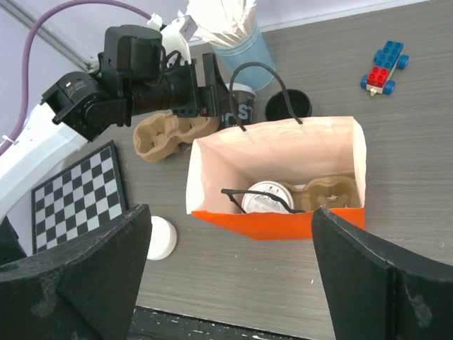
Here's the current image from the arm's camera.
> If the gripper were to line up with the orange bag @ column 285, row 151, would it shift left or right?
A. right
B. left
A
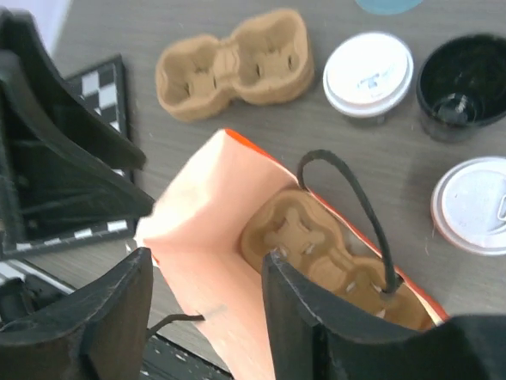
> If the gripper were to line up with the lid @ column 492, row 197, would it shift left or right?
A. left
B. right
B
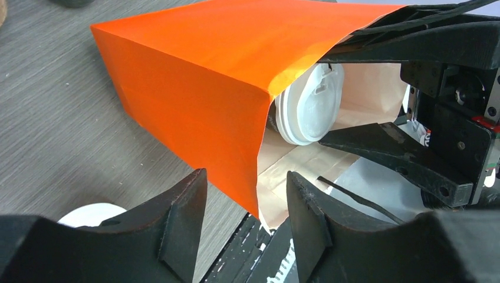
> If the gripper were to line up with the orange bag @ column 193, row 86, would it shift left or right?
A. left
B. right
A
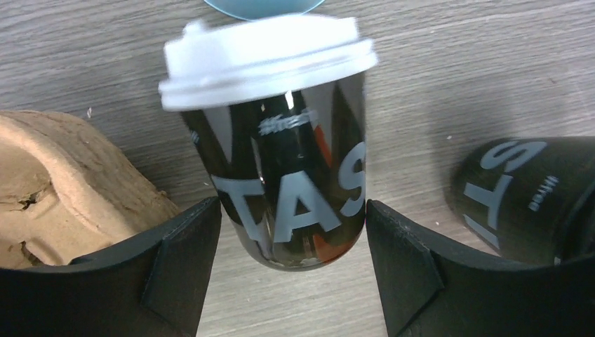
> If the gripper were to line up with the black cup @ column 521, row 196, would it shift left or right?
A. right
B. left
A
